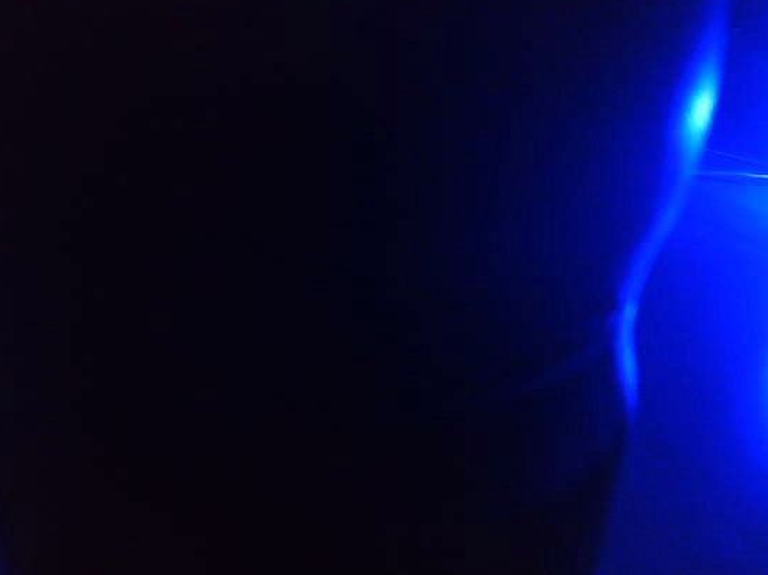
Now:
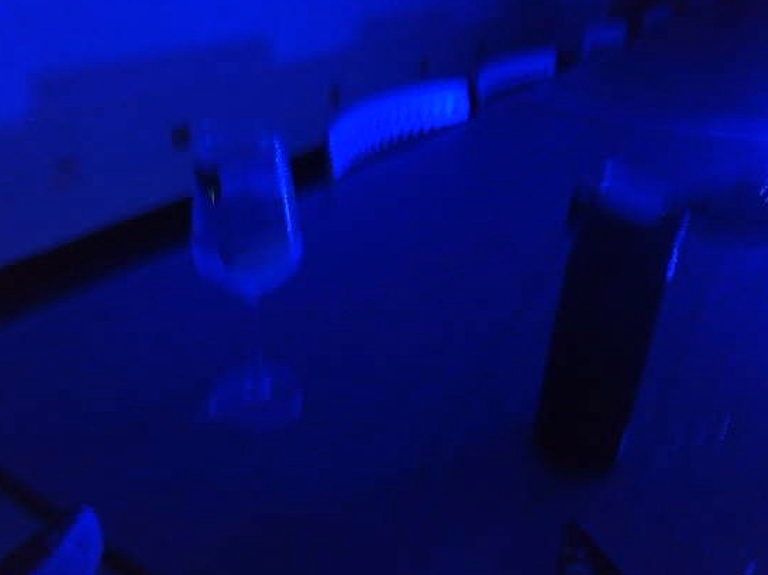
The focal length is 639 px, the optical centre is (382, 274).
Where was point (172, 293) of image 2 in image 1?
out of view
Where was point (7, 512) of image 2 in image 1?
out of view
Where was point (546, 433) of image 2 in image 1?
out of view
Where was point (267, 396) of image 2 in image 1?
out of view
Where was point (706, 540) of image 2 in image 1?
out of view
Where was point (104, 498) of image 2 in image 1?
out of view
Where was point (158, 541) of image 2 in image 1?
out of view
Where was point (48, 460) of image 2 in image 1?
out of view
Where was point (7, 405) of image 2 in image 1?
out of view
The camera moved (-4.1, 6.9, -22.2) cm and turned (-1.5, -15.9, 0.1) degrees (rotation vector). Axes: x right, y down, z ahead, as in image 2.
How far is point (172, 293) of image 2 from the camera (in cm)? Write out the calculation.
In image 1: out of view, so can't triangulate
Estimated depth ≈ 68.0 cm
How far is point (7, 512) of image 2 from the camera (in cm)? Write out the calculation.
In image 1: out of view, so can't triangulate
Estimated depth ≈ 42.4 cm
